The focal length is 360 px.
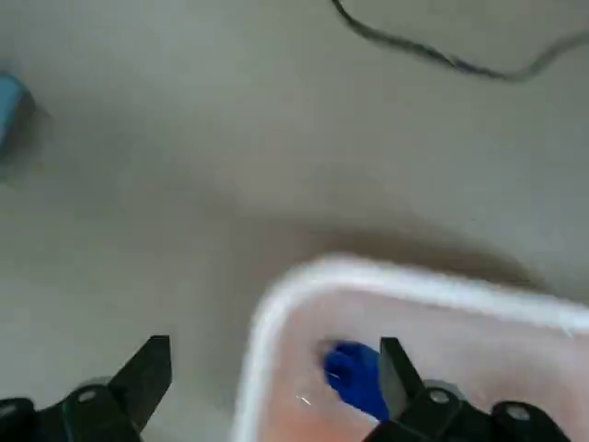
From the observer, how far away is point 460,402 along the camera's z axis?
93mm

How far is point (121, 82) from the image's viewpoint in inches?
14.17

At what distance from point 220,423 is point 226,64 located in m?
0.392

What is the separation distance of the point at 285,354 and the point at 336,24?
0.329 m

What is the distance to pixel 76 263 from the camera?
0.396 metres

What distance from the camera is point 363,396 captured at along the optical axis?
35.4 centimetres

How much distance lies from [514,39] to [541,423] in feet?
1.157

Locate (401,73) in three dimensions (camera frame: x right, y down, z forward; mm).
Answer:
(100, -145, 336)

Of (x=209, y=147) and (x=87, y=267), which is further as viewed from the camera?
(x=87, y=267)

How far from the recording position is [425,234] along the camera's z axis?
358 mm

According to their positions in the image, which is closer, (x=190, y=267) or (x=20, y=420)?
(x=20, y=420)

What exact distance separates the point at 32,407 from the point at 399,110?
340mm

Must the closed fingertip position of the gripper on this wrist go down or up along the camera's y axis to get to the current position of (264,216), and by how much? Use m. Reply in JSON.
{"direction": "up", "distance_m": 0.060}

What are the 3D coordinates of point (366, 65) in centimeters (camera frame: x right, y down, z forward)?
(6.7, -15.2, 33.8)

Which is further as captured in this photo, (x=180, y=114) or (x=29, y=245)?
(x=29, y=245)

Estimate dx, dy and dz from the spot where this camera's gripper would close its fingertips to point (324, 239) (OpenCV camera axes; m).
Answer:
(0.037, -0.037, 0.211)

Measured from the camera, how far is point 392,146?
348mm

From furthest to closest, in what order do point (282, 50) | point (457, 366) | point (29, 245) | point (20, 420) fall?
point (29, 245) > point (457, 366) > point (282, 50) > point (20, 420)

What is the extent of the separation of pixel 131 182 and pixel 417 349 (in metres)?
0.348

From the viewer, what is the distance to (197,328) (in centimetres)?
39.5

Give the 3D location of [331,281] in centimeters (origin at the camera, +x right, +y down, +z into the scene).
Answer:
(2.4, 3.7, 24.1)

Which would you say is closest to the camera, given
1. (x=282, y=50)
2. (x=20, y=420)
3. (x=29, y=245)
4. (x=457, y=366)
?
(x=20, y=420)

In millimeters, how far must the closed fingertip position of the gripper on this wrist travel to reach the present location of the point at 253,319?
240

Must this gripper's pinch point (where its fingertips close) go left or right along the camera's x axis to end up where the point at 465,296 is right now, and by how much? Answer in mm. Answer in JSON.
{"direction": "right", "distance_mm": 123}

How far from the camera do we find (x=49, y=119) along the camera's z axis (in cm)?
37.2

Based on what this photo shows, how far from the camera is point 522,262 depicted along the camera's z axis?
1.160 ft

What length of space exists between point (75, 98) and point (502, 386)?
536mm
